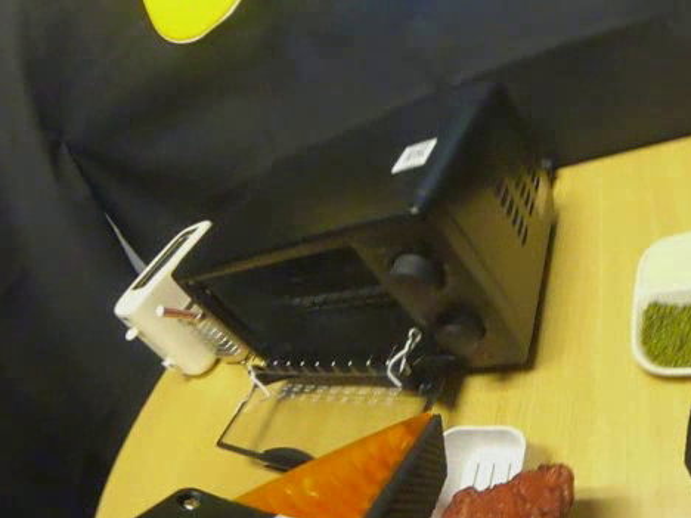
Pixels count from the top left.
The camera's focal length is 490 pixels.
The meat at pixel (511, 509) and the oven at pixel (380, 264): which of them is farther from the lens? the oven
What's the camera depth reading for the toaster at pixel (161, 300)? 68.1 cm
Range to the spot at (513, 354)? 35.6 cm
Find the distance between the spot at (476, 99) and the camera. 39.7 cm
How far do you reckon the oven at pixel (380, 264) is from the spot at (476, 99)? 20.0 cm
